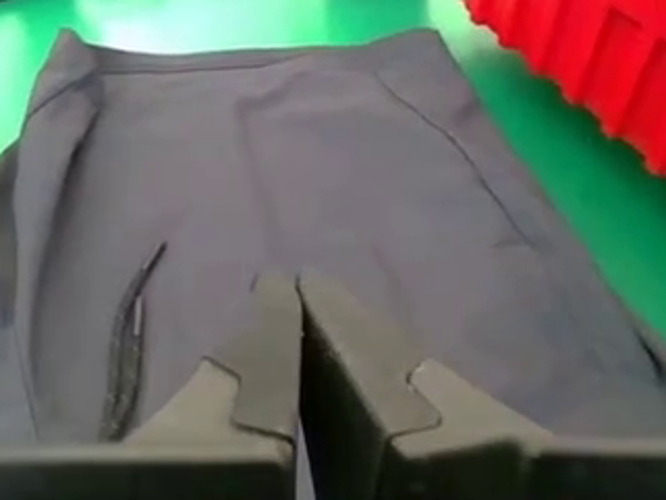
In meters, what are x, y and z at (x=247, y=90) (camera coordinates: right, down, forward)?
(-0.055, -0.102, 0.419)

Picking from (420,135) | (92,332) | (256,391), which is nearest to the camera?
(256,391)

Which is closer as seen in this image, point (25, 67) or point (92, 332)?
point (92, 332)

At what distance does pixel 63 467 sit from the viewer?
0.033m

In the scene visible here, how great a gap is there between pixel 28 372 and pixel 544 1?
0.334m

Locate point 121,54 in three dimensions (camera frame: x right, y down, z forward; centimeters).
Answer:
(-14.3, -13.2, 42.9)

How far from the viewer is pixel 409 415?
0.215 feet

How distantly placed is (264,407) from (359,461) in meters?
0.014

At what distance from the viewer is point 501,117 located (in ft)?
1.442

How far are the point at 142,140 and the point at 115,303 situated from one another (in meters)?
0.117

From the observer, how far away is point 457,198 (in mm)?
371

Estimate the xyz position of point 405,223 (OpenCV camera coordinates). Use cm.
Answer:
(3.6, -1.5, 35.7)

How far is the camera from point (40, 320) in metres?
0.287

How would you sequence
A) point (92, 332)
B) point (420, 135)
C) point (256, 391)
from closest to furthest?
point (256, 391) < point (92, 332) < point (420, 135)

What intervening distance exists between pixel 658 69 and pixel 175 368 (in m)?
0.263

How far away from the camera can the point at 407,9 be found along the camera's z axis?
0.521 meters

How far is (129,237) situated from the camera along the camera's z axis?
0.334m

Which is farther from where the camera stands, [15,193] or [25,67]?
[25,67]

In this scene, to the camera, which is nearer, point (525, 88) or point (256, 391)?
point (256, 391)

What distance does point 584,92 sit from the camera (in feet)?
1.276

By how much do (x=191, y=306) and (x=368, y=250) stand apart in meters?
0.093

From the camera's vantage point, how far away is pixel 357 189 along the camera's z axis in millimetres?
371

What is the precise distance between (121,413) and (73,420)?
2.0cm
